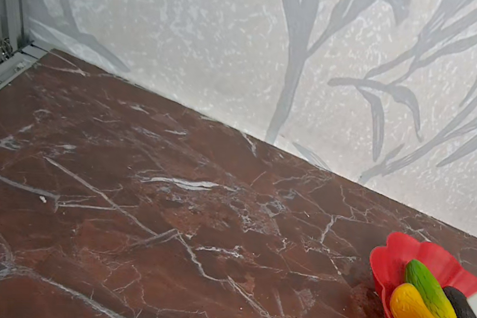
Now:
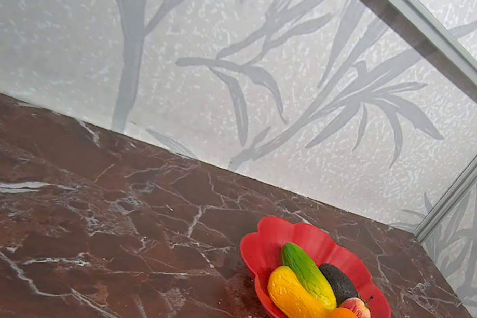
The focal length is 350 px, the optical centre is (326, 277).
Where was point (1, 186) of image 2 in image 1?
[185, 183]
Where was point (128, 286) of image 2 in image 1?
[270, 281]
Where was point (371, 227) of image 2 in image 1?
out of view
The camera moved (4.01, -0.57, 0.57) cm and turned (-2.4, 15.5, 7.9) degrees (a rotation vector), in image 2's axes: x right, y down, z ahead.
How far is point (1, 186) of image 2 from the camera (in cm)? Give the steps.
Match in image 1: (185, 183)
Lens distortion: small, but non-square pixels can throw off triangulation
Depth ≈ 38.3 cm
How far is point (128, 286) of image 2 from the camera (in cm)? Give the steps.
Match in image 1: (270, 281)
Lens distortion: small
With the camera's turn undone = (270, 281) rotated by (2.4, -15.5, -7.9) degrees = (166, 281)
Disparity in x = 166 - 128 = 38 px
Pixels from centre = 166 - 326 = -160 px
Depth = (focal length · move right - pixels from centre · move ahead) / disparity = (350 · 4.01 - (-160) · 0.57) / 38 = (1403.5 - (-91.2)) / 38 = 1494.7 / 38 = 39.3 cm
